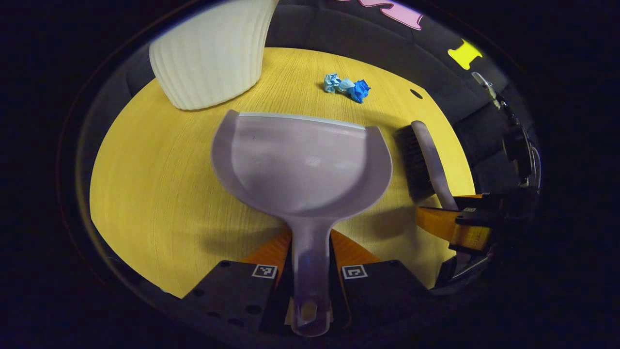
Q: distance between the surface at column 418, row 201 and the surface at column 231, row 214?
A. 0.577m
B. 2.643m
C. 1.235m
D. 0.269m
D
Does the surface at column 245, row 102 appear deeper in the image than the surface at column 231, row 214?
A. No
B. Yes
B
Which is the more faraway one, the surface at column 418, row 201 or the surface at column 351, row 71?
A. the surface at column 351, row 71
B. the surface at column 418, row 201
A
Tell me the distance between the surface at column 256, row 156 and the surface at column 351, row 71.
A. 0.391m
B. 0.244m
A
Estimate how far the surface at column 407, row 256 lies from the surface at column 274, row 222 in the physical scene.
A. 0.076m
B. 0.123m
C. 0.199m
C
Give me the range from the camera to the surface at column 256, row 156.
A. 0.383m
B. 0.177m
B
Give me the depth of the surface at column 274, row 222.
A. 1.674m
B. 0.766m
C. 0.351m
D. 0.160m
D
